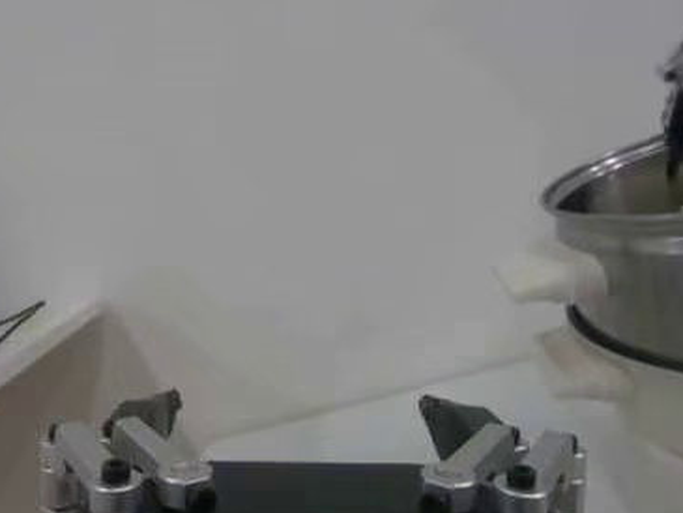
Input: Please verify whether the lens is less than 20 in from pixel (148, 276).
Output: nope
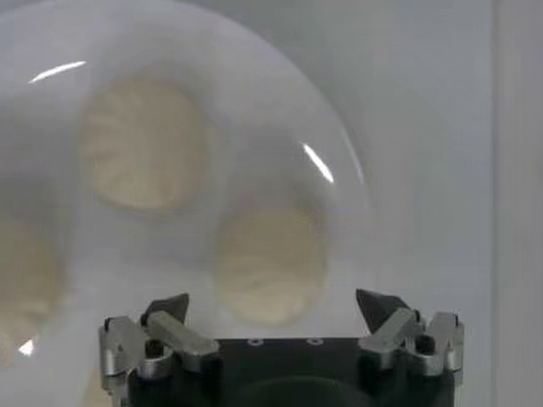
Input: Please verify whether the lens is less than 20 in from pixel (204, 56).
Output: yep
